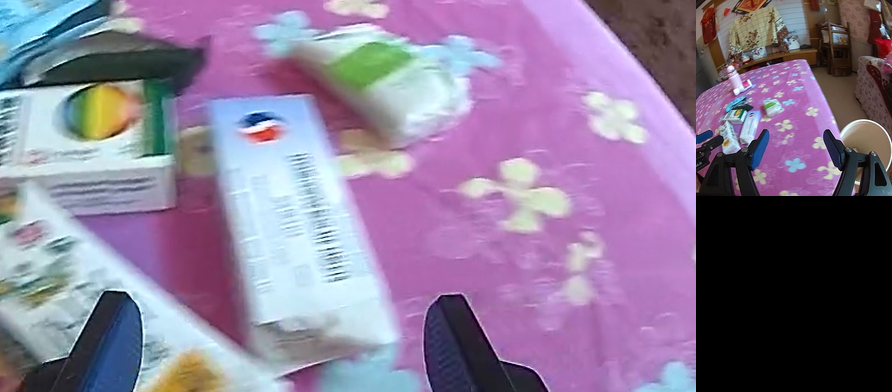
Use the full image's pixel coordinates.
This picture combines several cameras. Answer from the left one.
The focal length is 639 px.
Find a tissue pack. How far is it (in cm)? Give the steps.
Position in the image: (381, 80)
Endpoints: (334, 30), (446, 127)
Span in pixels = √((446 - 334)² + (127 - 30)²) = 148 px
True span ≈ 7.4 cm
Depth = focal length · true span / span in pixels = 639 · 7.4 / 148 = 32.0 cm
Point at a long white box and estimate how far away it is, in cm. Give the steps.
Position in the image: (296, 226)
Endpoints: (229, 240), (358, 212)
Span in pixels = √((358 - 229)² + (240 - 212)²) = 132 px
True span ≈ 5.0 cm
Depth = focal length · true span / span in pixels = 639 · 5.0 / 132 = 24.2 cm
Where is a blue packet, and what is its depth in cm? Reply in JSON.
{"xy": [0, 43], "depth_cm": 25.7}
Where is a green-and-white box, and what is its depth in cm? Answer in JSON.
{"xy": [60, 148], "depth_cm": 24.0}
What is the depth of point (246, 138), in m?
0.262
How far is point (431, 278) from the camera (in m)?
0.245
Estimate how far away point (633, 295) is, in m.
0.243
